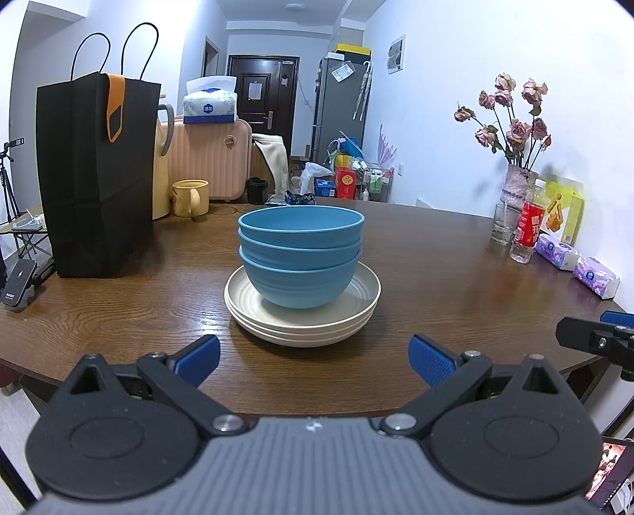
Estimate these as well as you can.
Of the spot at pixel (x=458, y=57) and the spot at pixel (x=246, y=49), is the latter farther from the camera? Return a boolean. True
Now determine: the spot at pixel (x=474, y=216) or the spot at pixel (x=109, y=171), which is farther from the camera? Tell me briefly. The spot at pixel (x=474, y=216), I'd say.
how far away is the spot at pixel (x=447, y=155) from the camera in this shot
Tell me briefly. 5.0 feet from the camera.
